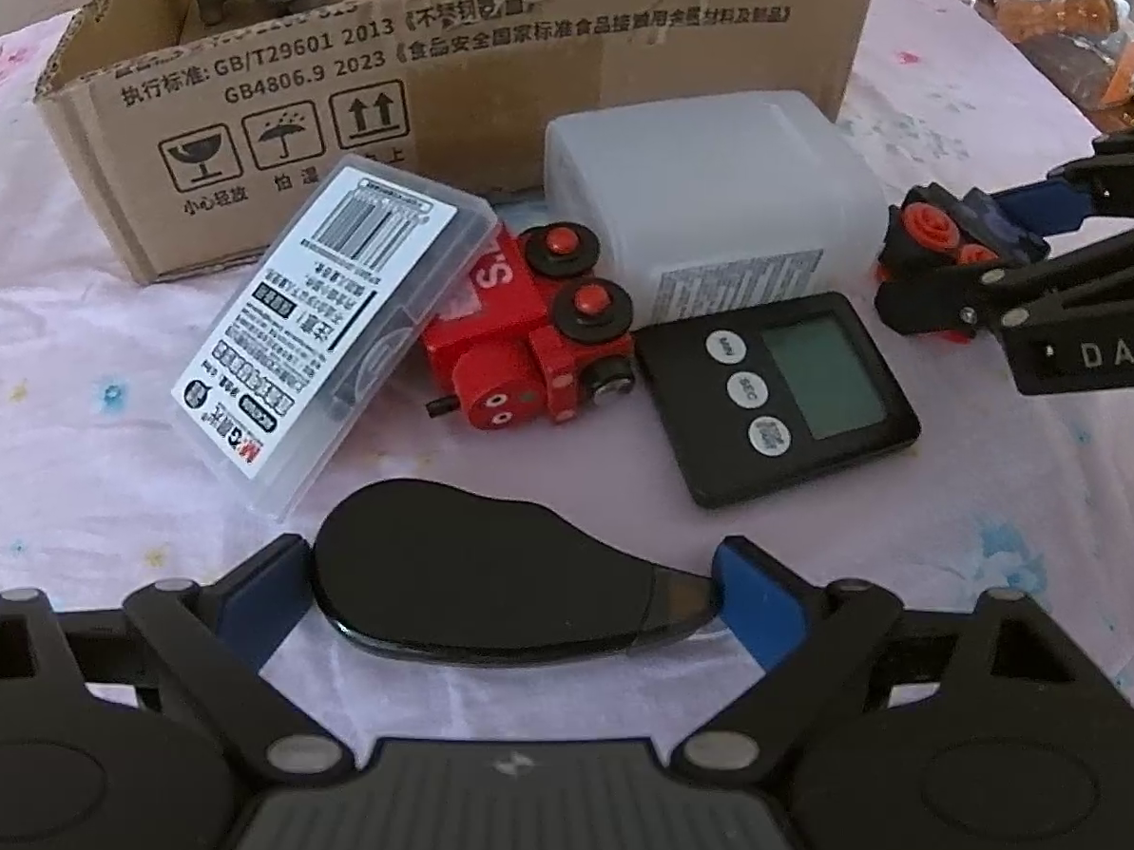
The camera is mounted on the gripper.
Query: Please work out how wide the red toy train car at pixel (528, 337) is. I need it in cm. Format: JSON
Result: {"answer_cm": 4.8}
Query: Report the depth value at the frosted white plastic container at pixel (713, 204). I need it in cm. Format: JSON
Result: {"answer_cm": 16.8}
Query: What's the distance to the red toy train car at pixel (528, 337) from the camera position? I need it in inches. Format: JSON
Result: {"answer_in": 6.4}
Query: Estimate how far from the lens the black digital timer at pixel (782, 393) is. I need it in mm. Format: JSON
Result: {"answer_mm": 172}
